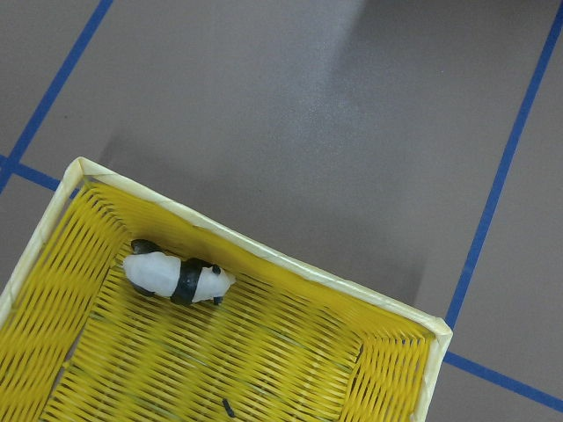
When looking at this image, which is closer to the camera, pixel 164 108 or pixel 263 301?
pixel 263 301

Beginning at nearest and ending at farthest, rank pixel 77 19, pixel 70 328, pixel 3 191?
1. pixel 70 328
2. pixel 3 191
3. pixel 77 19

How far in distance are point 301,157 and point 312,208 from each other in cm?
4.8

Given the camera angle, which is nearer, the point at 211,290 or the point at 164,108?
the point at 211,290

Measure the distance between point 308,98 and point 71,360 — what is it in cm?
29.6

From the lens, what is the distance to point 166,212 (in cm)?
28.5

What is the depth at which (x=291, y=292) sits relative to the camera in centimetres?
33.3

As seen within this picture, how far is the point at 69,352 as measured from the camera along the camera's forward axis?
0.321 m

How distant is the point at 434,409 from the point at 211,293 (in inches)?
8.61

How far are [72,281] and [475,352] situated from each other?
1.116 ft

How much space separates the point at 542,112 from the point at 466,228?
14.3cm

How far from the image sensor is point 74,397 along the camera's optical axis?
31.1 cm

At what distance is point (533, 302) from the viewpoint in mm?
370

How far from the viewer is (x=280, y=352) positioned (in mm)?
332

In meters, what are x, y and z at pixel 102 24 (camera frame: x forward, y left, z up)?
(0.366, 0.162, 0.168)

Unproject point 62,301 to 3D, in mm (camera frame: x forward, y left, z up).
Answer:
(300, 162, -68)

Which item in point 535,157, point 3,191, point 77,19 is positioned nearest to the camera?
point 3,191

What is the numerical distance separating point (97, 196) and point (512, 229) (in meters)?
0.360

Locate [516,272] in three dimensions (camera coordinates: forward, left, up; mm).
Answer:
(372, -216, -58)

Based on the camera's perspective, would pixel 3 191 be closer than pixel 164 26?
Yes

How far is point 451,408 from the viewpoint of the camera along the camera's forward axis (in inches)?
13.77

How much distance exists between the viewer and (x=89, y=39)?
1.189 feet

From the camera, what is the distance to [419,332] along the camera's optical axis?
289mm
